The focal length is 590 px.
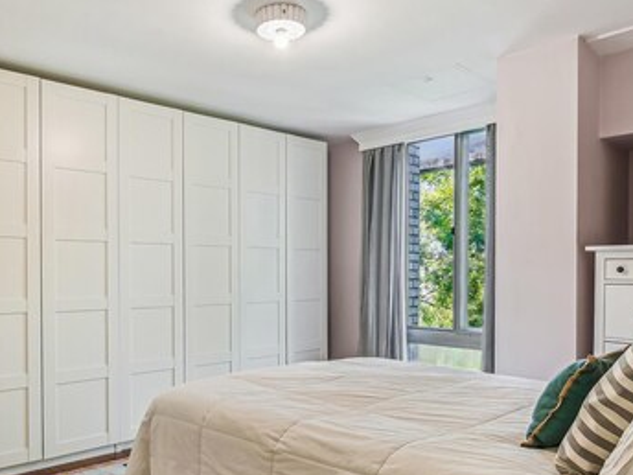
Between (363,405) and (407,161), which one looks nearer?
(363,405)

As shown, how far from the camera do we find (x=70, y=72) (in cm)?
360

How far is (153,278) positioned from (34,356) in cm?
95

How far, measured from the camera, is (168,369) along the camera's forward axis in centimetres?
406

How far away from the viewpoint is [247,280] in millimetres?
4623

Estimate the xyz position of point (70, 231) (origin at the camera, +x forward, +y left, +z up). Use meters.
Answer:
(3.60, 1.55, 0.04)

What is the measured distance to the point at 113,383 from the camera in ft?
12.3

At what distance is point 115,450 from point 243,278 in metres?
1.57

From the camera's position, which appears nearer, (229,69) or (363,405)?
(363,405)

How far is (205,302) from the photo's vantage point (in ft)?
14.2

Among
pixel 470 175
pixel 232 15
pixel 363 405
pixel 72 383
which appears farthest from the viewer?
pixel 470 175

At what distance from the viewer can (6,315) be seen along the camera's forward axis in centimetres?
329

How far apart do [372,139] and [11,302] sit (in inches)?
123

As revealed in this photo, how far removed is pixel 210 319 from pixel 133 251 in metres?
0.82

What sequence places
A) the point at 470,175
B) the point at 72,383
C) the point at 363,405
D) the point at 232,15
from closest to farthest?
the point at 363,405, the point at 232,15, the point at 72,383, the point at 470,175

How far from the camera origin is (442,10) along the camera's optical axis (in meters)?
2.87

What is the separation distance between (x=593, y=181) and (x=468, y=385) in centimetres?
158

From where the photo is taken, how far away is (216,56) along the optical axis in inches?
133

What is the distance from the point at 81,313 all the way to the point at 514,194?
2.70 metres

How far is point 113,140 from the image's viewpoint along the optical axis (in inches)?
151

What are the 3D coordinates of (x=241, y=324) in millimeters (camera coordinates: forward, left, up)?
(4564, 598, -693)

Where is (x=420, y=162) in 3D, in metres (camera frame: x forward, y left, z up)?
(5.02, -0.85, 0.61)

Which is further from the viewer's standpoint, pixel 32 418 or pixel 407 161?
pixel 407 161
